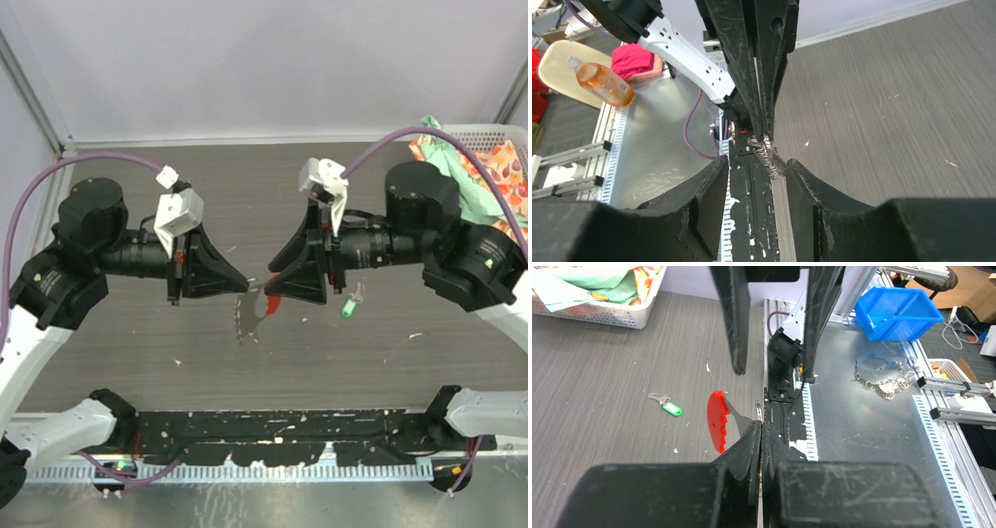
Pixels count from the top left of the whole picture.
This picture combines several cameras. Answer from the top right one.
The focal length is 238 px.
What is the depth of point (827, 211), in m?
0.063
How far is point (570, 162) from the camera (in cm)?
76.2
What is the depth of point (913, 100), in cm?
55.0
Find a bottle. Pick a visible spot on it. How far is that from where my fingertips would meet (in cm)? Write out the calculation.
Where the fingertips would meet: pixel (756, 162), depth ≈ 14.9 cm
Bottle: pixel (603, 82), depth ≈ 70.7 cm
Forward = object depth - fingertip depth = 70.7 - 14.9 = 55.8 cm
Right of the fingertips ≈ -47.3 cm
Down from the fingertips ≈ -17.5 cm
Total distance = √(forward² + right² + down²) = √(55.8² + (-47.3)² + (-17.5)²) = 75.2 cm
